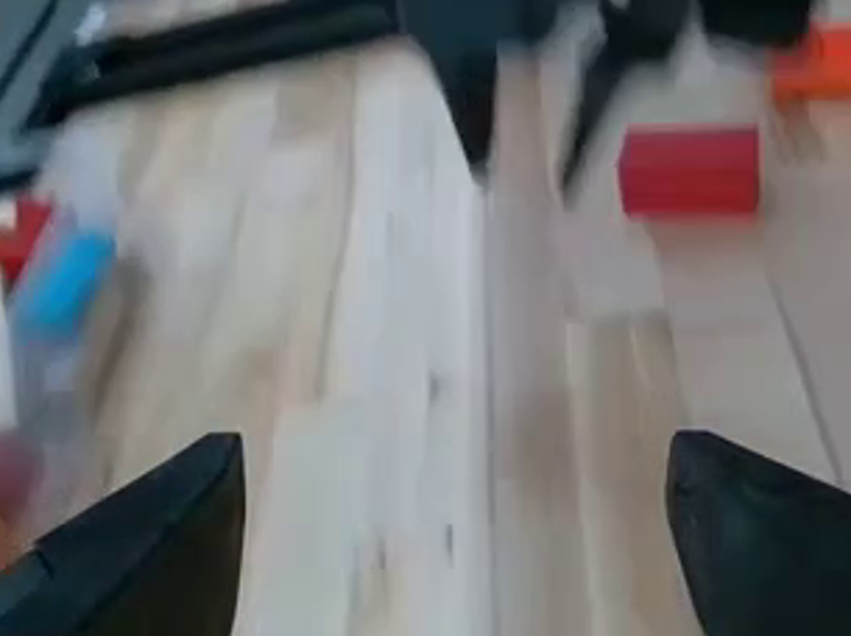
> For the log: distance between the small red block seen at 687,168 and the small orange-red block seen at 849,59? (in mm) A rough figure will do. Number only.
112
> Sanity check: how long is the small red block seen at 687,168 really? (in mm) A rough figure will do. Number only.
61
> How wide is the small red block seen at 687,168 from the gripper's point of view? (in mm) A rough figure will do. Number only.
39
